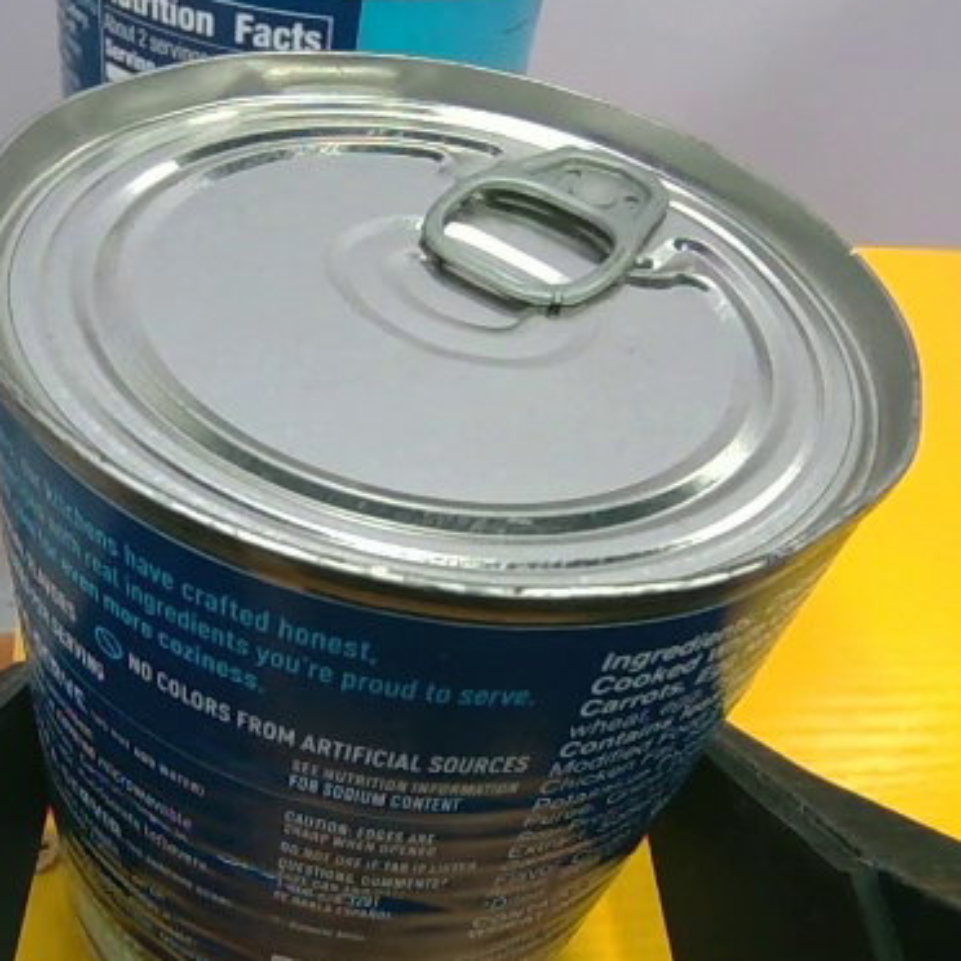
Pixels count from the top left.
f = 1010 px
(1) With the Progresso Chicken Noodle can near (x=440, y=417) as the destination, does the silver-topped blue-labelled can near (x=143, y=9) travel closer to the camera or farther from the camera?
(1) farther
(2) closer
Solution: 2
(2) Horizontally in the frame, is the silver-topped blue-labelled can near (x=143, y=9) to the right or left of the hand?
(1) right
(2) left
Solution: 2
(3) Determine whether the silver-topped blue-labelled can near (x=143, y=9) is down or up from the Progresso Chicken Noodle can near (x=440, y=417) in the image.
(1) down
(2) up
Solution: 2
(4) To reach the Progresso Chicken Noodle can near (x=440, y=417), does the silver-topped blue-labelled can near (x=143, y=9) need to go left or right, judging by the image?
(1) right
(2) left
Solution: 1
